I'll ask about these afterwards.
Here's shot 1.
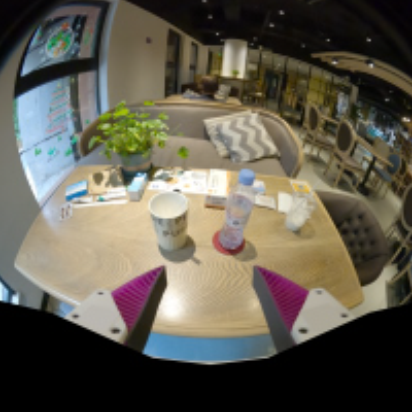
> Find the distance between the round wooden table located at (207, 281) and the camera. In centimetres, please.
about 39.8 centimetres
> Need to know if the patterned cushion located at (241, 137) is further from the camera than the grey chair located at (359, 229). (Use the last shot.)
yes
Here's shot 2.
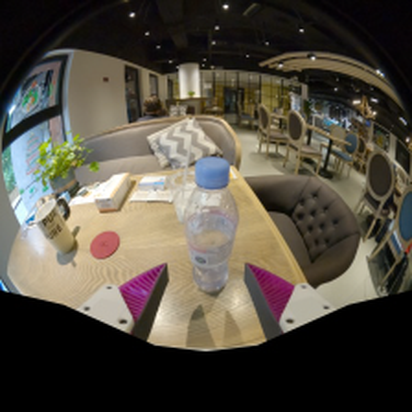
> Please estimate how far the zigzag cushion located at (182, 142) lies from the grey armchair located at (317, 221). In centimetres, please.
about 106.2 centimetres
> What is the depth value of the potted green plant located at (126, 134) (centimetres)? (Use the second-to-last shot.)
about 55.8 centimetres
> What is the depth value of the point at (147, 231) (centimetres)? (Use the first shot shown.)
about 49.4 centimetres
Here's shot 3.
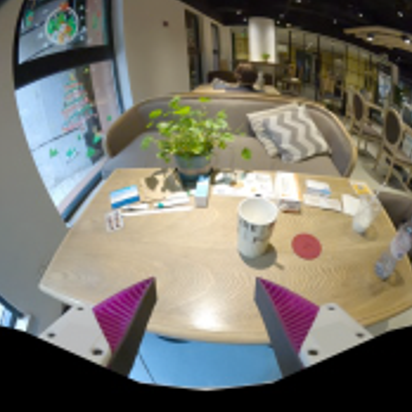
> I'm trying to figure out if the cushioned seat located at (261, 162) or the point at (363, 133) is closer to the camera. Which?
the cushioned seat located at (261, 162)
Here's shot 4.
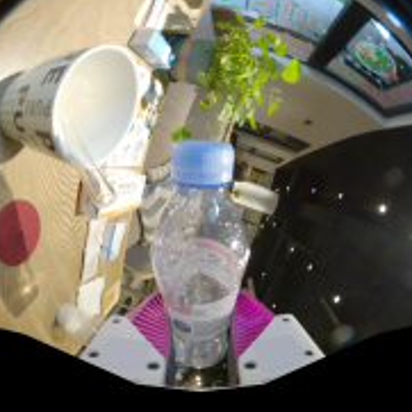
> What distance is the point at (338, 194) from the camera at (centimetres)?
about 256.3 centimetres
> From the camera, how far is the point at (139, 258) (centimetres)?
about 114.7 centimetres
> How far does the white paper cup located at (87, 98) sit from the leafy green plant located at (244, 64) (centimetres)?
about 31.8 centimetres
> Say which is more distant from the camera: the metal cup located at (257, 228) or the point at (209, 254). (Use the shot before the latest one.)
the point at (209, 254)
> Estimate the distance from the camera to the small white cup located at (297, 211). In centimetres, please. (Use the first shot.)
about 48.7 centimetres
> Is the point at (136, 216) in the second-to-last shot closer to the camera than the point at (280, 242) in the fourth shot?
yes
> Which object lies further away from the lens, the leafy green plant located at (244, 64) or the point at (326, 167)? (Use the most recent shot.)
the point at (326, 167)
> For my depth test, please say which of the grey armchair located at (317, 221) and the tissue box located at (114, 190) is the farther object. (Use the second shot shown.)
the grey armchair
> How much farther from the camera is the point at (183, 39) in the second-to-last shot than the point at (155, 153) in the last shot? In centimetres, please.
146.1 centimetres
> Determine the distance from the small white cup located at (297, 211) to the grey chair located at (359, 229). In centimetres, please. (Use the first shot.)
about 64.7 centimetres
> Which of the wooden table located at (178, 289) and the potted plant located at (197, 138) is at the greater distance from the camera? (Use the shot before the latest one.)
the potted plant
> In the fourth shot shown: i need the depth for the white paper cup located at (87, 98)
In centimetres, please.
about 13.5 centimetres
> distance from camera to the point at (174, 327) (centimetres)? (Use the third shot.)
about 37.6 centimetres
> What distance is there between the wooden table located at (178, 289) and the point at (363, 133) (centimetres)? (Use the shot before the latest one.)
about 324.8 centimetres
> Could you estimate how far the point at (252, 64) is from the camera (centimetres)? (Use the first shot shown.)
about 442.2 centimetres
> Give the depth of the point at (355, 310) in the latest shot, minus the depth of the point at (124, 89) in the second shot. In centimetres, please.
-80.7 centimetres
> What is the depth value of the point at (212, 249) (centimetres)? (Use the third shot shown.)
about 53.2 centimetres
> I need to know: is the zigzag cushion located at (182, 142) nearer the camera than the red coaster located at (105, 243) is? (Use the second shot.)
no
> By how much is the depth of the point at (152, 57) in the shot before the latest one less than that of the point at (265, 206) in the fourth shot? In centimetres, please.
330.1 centimetres
